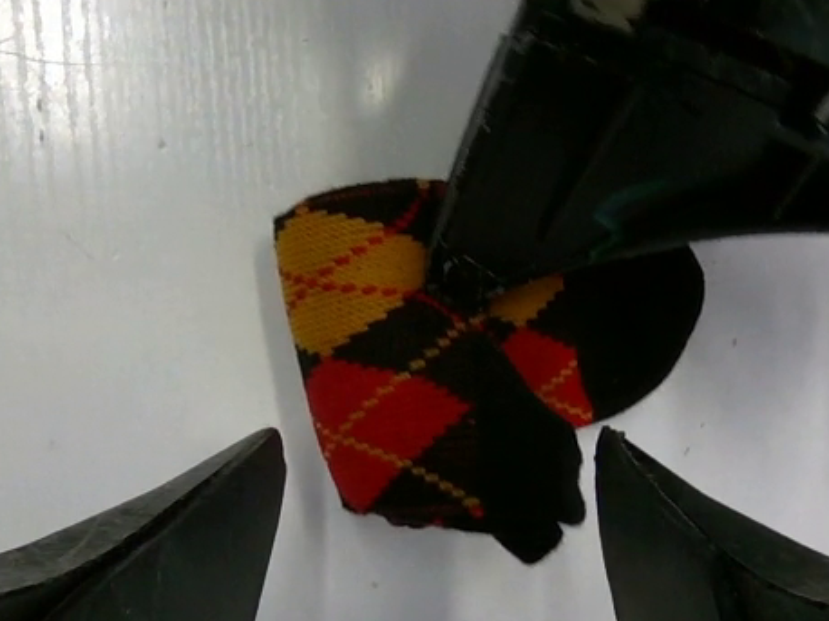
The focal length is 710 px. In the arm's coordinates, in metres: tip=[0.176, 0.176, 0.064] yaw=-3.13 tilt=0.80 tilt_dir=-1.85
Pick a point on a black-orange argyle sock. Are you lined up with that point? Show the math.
Black-orange argyle sock: pixel (444, 410)
Going straight down, the gripper lands at: (420, 433)
Error right in the image ≈ 0.006 m
Error up in the image ≈ 0.006 m
Image right, in the arm's axes = (cos(yaw), sin(yaw)) = (cos(-3.13), sin(-3.13)) = (-1.000, -0.012)
Image up, in the arm's axes = (-sin(yaw), cos(yaw)) = (0.012, -1.000)
Move = error right · image right + error up · image up = 0.006 · (-1.000, -0.012) + 0.006 · (0.012, -1.000) = (-0.006, -0.006) m
Goal = tip + move = (0.176, 0.176) + (-0.006, -0.006) = (0.170, 0.170) m
Distance to move = √((-0.006)² + (-0.006)²) = 0.008 m
Lined up (within 0.02 m)? 0.008 < 0.02, so yes
